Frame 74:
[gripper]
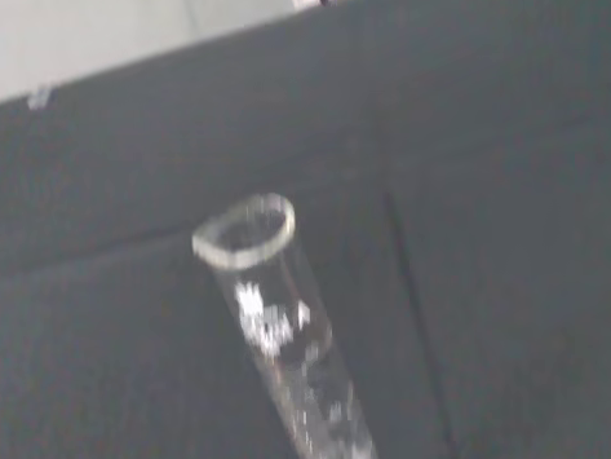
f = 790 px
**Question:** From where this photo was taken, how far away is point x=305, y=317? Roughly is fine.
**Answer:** approximately 236 mm

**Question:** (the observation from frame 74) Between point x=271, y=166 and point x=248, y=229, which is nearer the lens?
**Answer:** point x=248, y=229

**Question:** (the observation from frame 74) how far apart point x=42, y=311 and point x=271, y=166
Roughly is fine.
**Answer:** approximately 205 mm

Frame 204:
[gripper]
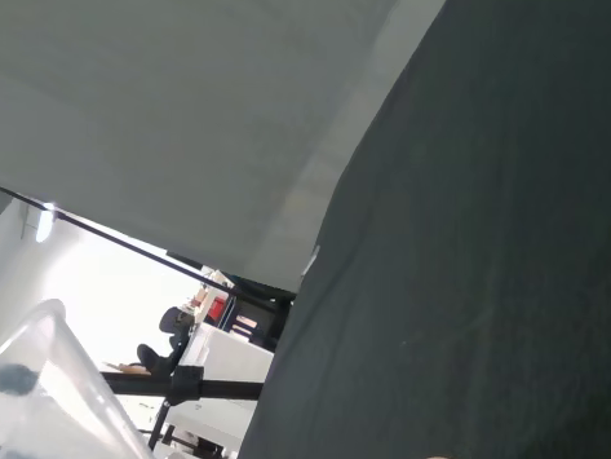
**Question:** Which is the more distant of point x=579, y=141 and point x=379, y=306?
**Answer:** point x=379, y=306

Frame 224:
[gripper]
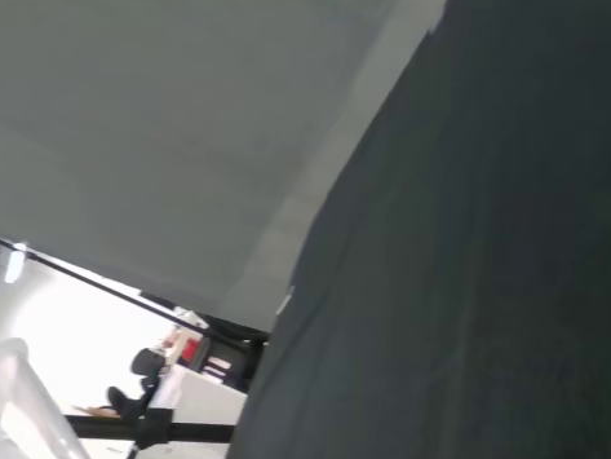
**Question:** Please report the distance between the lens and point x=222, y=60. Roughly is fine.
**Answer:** approximately 1752 mm

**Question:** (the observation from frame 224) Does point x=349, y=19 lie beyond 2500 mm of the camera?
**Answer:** no

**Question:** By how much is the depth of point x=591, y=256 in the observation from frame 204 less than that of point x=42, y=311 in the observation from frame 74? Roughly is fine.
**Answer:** 331 mm

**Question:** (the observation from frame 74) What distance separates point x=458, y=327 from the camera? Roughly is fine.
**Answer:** approximately 445 mm

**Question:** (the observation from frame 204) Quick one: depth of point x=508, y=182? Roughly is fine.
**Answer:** approximately 346 mm

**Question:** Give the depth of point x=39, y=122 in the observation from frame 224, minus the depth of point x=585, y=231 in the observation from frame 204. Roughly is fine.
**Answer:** 1592 mm

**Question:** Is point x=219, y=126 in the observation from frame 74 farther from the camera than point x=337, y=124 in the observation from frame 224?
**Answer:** no

